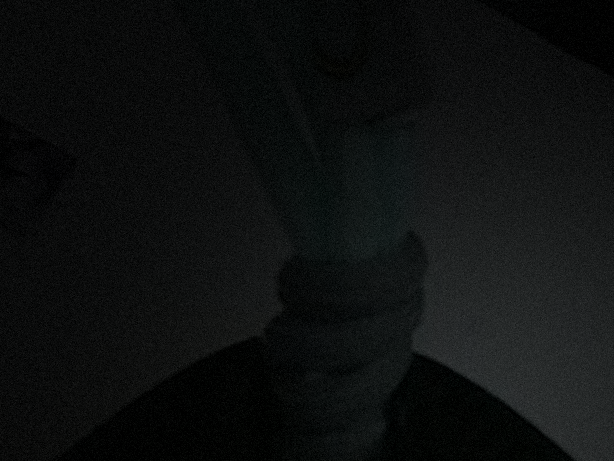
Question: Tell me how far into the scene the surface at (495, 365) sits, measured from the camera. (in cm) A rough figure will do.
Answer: 46 cm

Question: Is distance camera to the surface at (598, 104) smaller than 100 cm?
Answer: yes

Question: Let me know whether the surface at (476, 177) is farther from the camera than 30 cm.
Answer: yes

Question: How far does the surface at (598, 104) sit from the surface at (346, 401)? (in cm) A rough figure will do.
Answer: 48 cm

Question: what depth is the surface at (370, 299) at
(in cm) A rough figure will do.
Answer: 12 cm

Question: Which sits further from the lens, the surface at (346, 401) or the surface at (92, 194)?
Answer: the surface at (92, 194)

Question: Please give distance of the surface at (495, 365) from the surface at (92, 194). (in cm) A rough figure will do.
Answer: 22 cm

